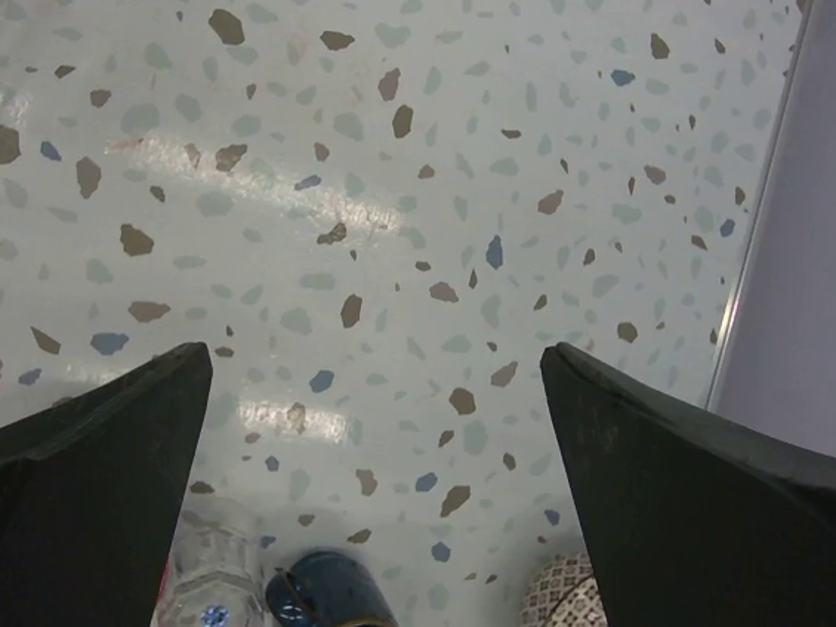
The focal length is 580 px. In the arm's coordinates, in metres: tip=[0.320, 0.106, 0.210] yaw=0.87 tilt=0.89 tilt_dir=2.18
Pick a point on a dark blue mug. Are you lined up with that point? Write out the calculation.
Dark blue mug: pixel (326, 590)
Going straight down, the gripper lands at: (272, 302)
Gap right in the image ≈ 0.023 m
Gap up in the image ≈ -0.152 m
Image right, in the arm's axes = (cos(yaw), sin(yaw)) = (cos(0.87), sin(0.87)) = (0.645, 0.764)
Image up, in the arm's axes = (-sin(yaw), cos(yaw)) = (-0.764, 0.645)
Move = gap right × image right + gap up × image up = 0.023 × (0.645, 0.764) + (-0.152) × (-0.764, 0.645) = (0.131, -0.080) m
Goal = tip + move = (0.320, 0.106) + (0.131, -0.080) = (0.451, 0.026) m
Length of the move = √(0.131² + (-0.080)²) = 0.153 m
Lined up (within 0.02 m)? 0.153 ≥ 0.02, so no
